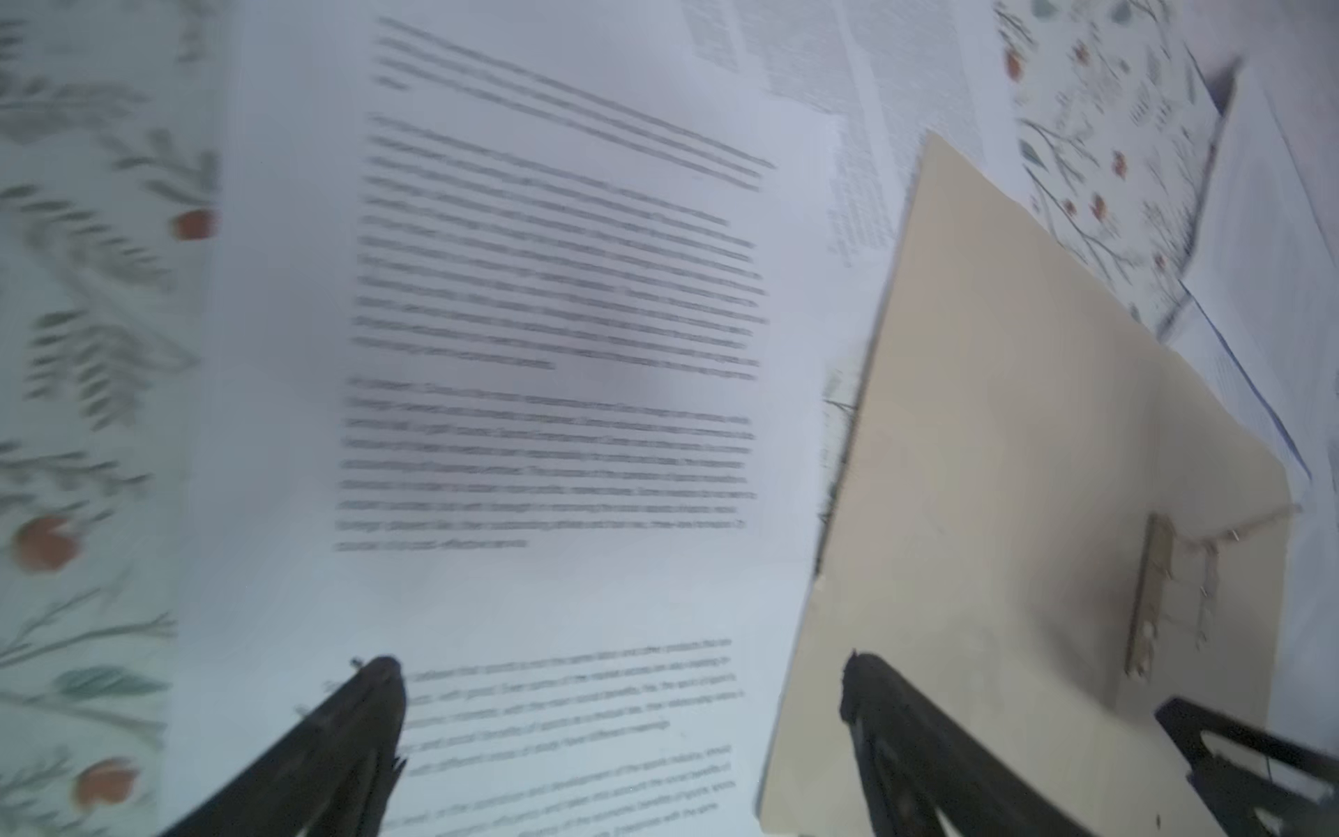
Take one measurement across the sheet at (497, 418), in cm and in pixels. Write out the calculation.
Real size ≈ 20.6 cm
Endpoints: (203, 400), (816, 439)
Size in the image = √((816 − 203)² + (439 − 400)²) = 614 px
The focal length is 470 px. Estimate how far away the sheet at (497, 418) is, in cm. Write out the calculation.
Depth = focal length × real size / size in the image = 470 × 20.6 / 614 = 15.8 cm
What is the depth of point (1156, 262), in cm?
31.8
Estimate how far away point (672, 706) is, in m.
0.173
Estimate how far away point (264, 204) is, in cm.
12.7
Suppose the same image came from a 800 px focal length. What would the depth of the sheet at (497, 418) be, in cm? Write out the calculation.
Depth = focal length × real size / size in the image = 800 × 20.6 / 614 = 26.8 cm
